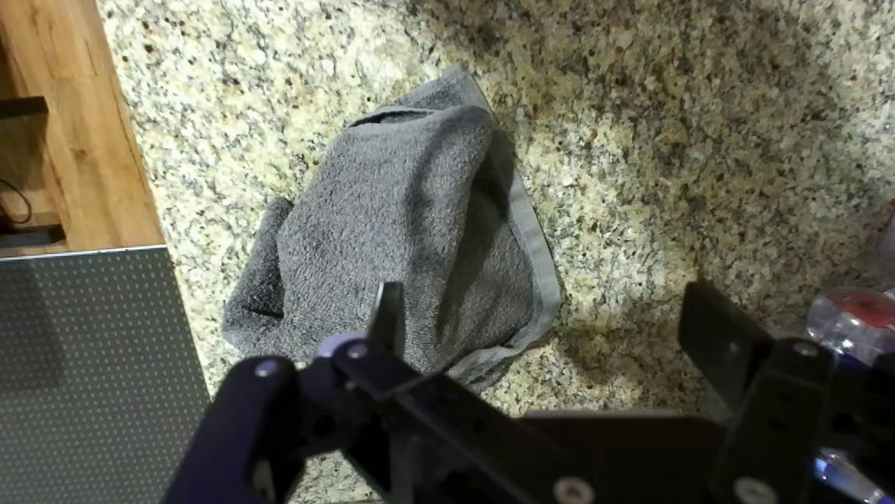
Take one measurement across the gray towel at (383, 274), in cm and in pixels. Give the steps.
Actual span ≈ 26.9 cm
Opposite edges: (244, 351), (526, 196)
Span in the image = √((526 − 244)² + (351 − 196)²) = 322 px
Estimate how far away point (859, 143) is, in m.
0.47
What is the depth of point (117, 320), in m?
1.50
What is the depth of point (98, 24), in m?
1.22
